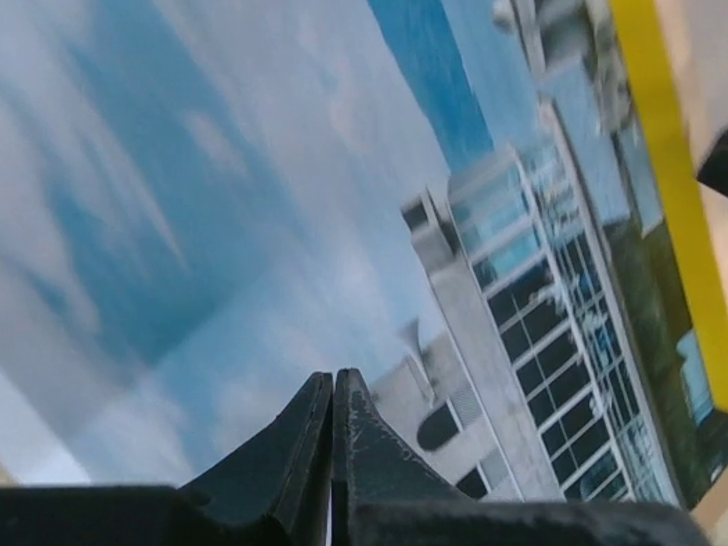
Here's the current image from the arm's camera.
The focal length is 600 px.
Estimate how far from the lens point (480, 67) is. I need it in millimetres. Tell me briefly.

Approximately 217 mm.

Relative to the camera, is point (519, 76) farther off than point (46, 420)? (Y/N)

Y.

Point (278, 223): more than 300 mm from the lens or not? (Y/N)

N.

Tell me if point (481, 309) is farther away than point (40, 104). (Y/N)

Y.

Compute the norm of the vector from point (53, 198) to point (480, 67). I need it in millimetres. Tell me briefly.

Best guess: 149 mm.

Point (40, 104) is how far from point (46, 420) in millimetres? Tell me briefly.

About 86 mm, straight-line.

Find the distance between point (481, 309) and point (278, 223). I need it in millimetres. Tell me briefly.

91 mm or so.

